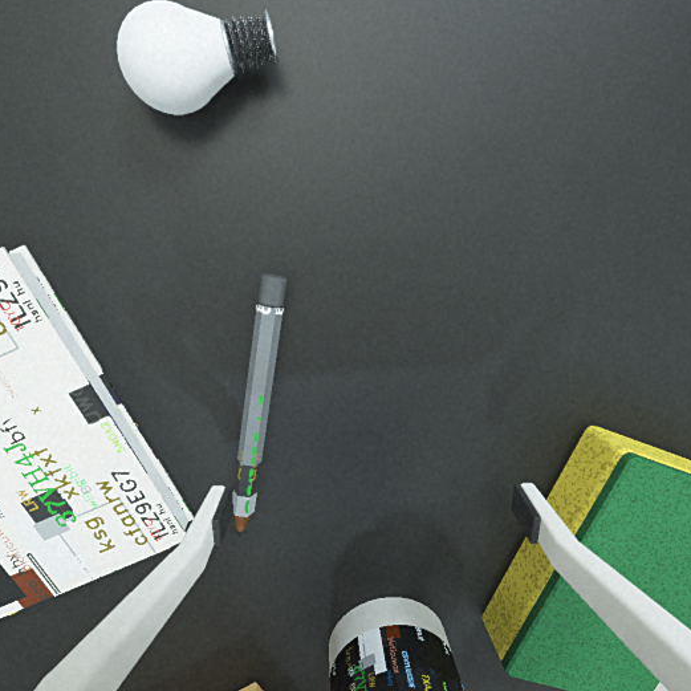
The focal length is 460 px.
[request] How far is the pencil at <257, 395> from where the picture was taken?
[reply] About 17.1 cm.
[request] How far is the spot at pixel <484, 142> from where the picture was taken?
[reply] About 16.2 cm.
[request] How far is the sponge at <638, 537> from where the picture was taken?
[reply] About 17.5 cm.
[request] How far is the bulb at <187, 53> from where the picture was taken?
[reply] About 12.7 cm.
[request] How far is the spot at pixel <264, 576> from where the picture was taken?
[reply] About 20.2 cm.
[request] How far is the spot at pixel <69, 122> from where the picture was taken?
[reply] About 15.1 cm.
